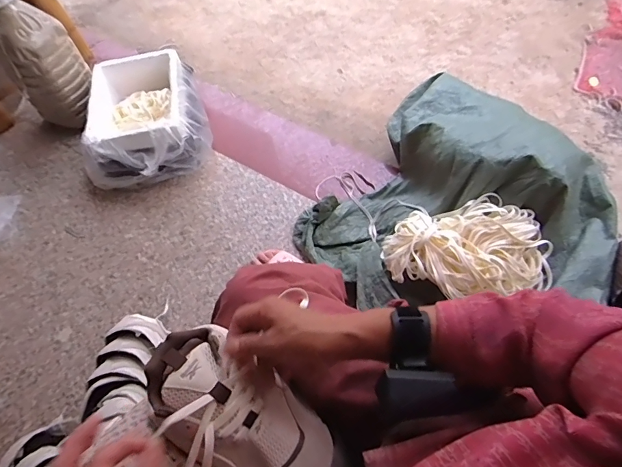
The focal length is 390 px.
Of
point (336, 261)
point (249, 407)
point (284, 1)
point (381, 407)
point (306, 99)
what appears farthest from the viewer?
point (284, 1)

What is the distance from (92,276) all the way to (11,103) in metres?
0.815

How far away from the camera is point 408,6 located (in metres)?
1.710

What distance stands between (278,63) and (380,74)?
37.6 centimetres

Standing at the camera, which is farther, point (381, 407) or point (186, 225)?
point (186, 225)

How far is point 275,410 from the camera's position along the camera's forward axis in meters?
0.409

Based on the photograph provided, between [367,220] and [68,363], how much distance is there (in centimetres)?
77.7

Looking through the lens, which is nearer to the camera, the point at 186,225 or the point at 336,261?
the point at 336,261

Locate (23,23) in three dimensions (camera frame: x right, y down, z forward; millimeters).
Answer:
(-754, -551, 1047)

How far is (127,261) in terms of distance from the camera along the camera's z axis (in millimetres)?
1025

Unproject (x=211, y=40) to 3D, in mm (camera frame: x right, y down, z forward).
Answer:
(-390, -762, 1553)

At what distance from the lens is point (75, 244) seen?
1.065 metres

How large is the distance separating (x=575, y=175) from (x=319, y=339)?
73.2 centimetres

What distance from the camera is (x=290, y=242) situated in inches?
39.50

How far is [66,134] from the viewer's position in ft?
4.139

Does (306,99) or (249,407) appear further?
(306,99)

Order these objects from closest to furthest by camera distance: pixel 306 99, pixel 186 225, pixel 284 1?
pixel 186 225, pixel 306 99, pixel 284 1

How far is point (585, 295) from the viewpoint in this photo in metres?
0.739

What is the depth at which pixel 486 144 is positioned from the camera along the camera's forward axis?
31.38 inches

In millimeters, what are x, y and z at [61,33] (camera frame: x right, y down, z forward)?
(-698, -562, 1116)

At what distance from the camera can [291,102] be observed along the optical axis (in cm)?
130.1

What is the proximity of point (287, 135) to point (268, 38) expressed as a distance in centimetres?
60.3

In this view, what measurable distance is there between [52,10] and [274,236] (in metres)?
1.072
